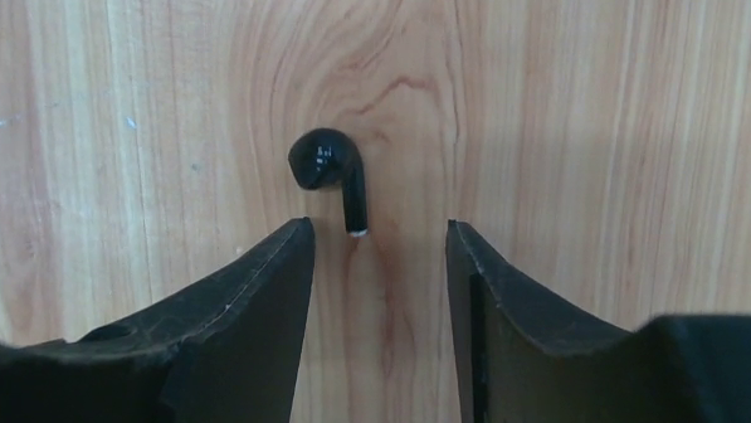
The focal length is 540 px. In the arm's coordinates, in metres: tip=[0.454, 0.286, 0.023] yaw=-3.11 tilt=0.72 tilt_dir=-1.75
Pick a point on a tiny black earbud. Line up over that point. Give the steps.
Tiny black earbud: at (323, 154)
Spot straight below the gripper: (374, 230)
Gap right in the picture ≈ -0.013 m
Gap up in the picture ≈ 0.023 m
Picture right, in the arm's axes = (cos(yaw), sin(yaw)) = (cos(-3.11), sin(-3.11)) = (-1.000, -0.032)
Picture up, in the arm's axes = (-sin(yaw), cos(yaw)) = (0.032, -1.000)
Move = gap right * picture right + gap up * picture up = -0.013 * (-1.000, -0.032) + 0.023 * (0.032, -1.000) = (0.014, -0.023) m
Target = tip + move = (0.454, 0.286) + (0.014, -0.023) = (0.468, 0.263) m
Length of the move = sqrt(0.014^2 + (-0.023)^2) = 0.027 m
Lined up to begin with (within 0.02 m)? 0.027 >= 0.02, so no
